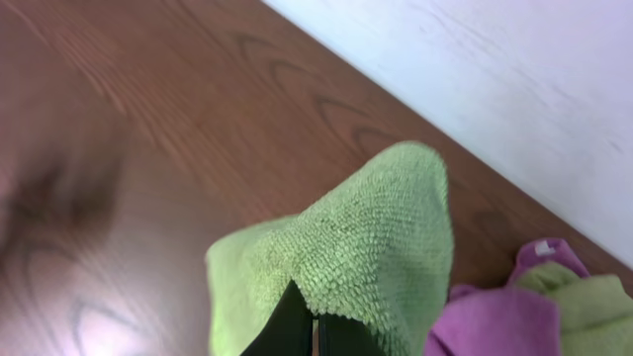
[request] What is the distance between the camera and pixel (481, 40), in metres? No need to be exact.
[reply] about 0.44 m
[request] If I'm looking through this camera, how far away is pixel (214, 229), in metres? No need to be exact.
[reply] about 0.47 m
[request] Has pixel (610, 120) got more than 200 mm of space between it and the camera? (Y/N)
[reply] Y
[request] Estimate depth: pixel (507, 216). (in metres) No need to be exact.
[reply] about 0.52 m
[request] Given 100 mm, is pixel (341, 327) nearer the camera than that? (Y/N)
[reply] Y
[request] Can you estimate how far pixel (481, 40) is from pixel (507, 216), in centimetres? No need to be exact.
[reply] about 28 cm
